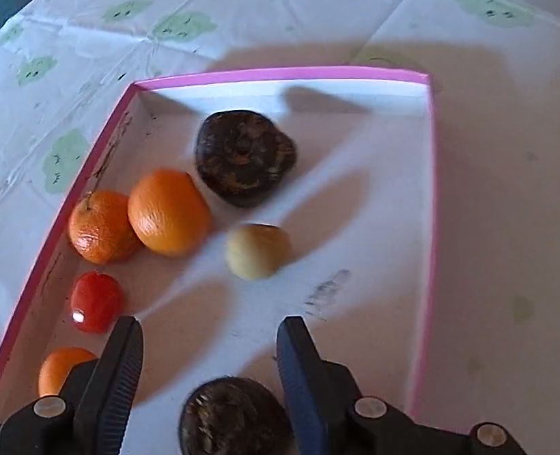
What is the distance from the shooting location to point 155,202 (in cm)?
18.8

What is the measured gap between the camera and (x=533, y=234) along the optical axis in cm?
18.4

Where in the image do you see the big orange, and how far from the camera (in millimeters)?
[170, 211], 189 millimeters

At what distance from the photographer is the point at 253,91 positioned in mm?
241

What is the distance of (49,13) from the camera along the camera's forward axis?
1.488 ft

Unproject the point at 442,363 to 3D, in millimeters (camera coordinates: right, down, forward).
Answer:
(72, 58, 166)

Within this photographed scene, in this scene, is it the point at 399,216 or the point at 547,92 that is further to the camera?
the point at 547,92

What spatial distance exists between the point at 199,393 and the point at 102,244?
0.091 metres

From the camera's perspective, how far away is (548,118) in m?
0.212

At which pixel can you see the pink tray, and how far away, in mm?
[429, 230], 166 mm

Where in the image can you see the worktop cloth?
[559, 80]

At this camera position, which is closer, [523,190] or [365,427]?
[365,427]

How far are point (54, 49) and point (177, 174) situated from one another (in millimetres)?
320

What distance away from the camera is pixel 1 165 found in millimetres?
300

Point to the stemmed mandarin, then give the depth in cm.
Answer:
(103, 227), 19.4 cm

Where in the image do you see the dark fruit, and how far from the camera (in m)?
(244, 157), 0.203 m

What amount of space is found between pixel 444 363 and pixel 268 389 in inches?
3.03

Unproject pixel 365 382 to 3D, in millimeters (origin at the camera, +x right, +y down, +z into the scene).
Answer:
(37, 64, 164)

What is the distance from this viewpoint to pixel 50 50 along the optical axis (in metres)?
0.389

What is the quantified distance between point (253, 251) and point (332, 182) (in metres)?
0.061

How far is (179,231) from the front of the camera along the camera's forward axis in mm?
192

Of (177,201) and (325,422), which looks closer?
(325,422)
